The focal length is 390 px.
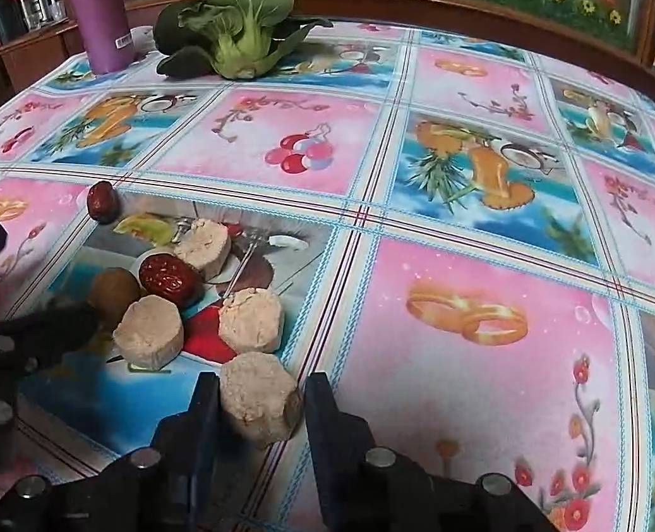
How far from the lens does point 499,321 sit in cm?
14.9

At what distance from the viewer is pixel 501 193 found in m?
0.208

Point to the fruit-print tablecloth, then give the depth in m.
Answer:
(489, 248), 0.176 m

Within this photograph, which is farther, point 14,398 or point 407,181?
point 407,181

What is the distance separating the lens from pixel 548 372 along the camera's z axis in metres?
0.133

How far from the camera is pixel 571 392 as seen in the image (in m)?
0.127

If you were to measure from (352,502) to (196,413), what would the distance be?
47mm

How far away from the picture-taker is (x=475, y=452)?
11.3 centimetres

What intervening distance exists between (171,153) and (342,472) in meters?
0.220

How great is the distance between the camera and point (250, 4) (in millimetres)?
274

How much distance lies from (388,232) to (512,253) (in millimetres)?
63

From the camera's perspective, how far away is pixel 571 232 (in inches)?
7.43

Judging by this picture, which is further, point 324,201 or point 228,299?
point 324,201

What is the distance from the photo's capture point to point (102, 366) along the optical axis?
0.128 meters

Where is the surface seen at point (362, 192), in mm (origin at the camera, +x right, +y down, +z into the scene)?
(19, -38, 200)

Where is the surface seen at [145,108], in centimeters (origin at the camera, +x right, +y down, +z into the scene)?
(-14.8, -13.6, 28.4)

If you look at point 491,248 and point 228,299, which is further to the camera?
point 491,248

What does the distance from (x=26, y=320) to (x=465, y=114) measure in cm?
30.4
